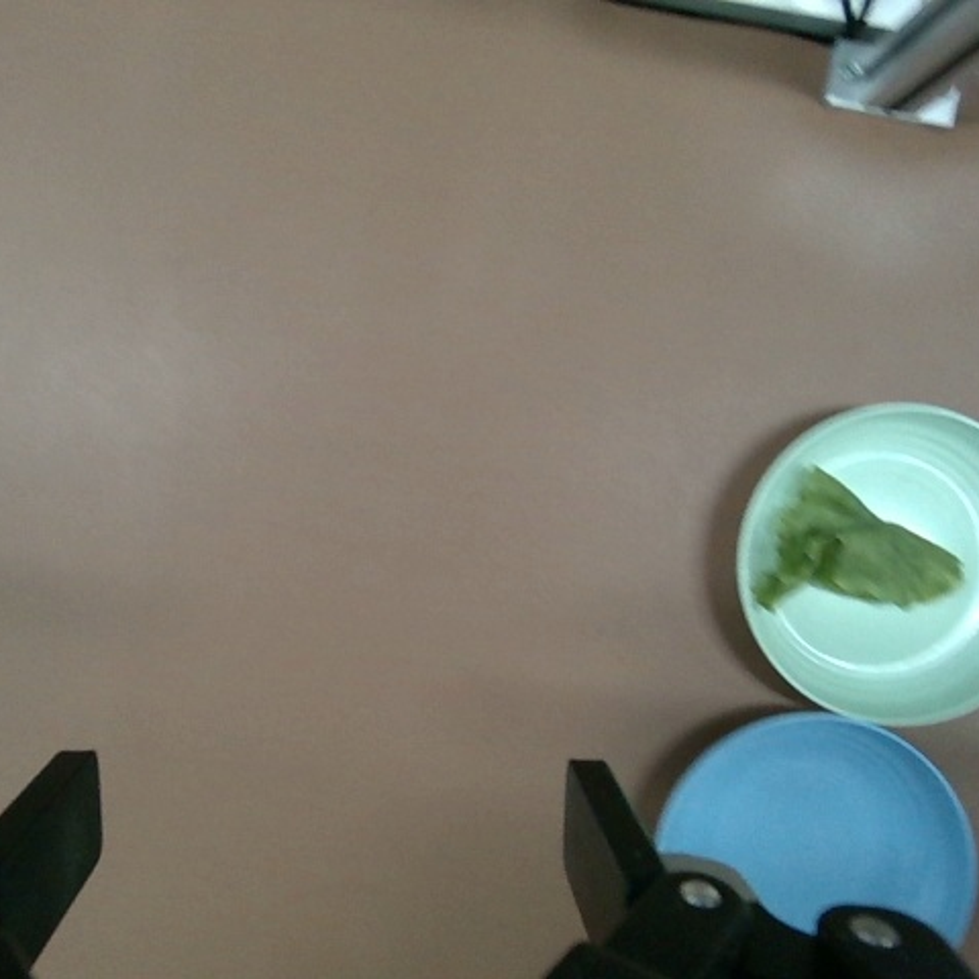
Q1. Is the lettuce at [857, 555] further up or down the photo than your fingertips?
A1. up

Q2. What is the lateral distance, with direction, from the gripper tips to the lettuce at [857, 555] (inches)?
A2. right: 11.7 inches

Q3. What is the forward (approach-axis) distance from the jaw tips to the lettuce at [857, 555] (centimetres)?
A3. 31.3 centimetres

